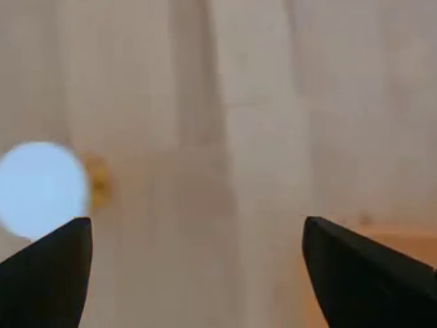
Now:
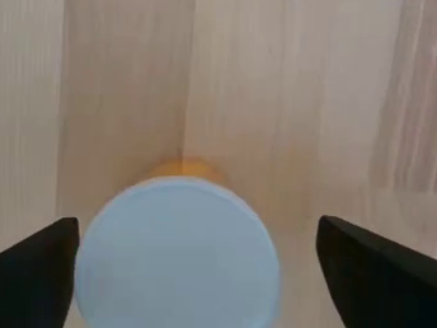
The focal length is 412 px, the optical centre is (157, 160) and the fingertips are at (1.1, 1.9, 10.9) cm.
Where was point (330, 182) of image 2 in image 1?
[158, 148]
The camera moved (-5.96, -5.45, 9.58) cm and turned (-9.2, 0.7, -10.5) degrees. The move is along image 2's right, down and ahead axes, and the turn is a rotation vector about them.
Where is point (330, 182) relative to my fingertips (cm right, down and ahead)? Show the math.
In image 1: (158, 148)
Lens distortion: small
Corrected for the turn = (158, 148) rotated by (9.2, -0.7, 10.5) degrees = (161, 81)
Parallax in x = 161 - 330 = -169 px
Pixels from centre = 161 - 157 = 4 px
Depth = (focal length × move right - pixels from centre × move ahead) / parallax = (412 × (-5.96) - 4 × 9.58) / (-169) = (-2455.52 - 38.32) / (-169) = -2493.84 / (-169) = 14.8 cm
Right of the camera = (x - centre x) × depth / focal length = (330 - 157) × 14.8 / 412 = 6.2 cm
Down from the camera = (y - centre y) × depth / focal length = (182 - 160) × 14.8 / 412 = 0.8 cm
Offset = (right, down, depth) - fingertips = (6.2, 0.8, 14.8) - (1.1, 1.9, 10.9) = (5.1, -1.1, 3.9) cm
Between the fingers? no
